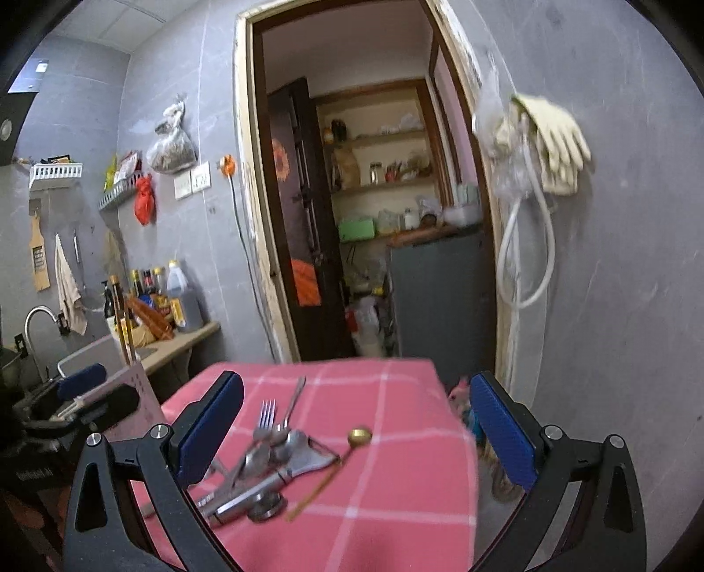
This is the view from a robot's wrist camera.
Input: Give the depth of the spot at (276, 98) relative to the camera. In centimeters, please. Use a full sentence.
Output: From where the picture was taken, the spot at (276, 98) is about 136 centimeters away.
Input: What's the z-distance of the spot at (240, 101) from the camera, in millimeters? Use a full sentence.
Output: The camera sees the spot at (240, 101) at a depth of 656 millimeters.
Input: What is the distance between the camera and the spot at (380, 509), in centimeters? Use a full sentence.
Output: Measured from the camera, the spot at (380, 509) is 17 centimeters away.
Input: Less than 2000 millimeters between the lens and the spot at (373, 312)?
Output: yes
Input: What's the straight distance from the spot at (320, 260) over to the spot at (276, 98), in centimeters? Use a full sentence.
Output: From the spot at (320, 260) to the spot at (276, 98) it is 114 centimeters.
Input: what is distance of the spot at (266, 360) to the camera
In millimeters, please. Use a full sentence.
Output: The spot at (266, 360) sits 868 millimeters from the camera.
